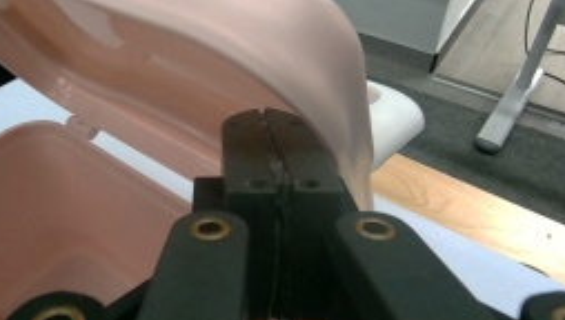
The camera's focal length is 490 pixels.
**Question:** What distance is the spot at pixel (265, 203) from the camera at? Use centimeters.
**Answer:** 8.0 centimeters

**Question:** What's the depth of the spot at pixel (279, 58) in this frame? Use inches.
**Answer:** 3.1 inches

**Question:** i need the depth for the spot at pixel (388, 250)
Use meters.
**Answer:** 0.069 meters

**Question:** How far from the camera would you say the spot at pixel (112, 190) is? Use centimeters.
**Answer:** 28.3 centimeters

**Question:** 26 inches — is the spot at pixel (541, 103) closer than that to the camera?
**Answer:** no

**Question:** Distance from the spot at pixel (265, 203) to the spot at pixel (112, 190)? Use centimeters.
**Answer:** 22.6 centimeters

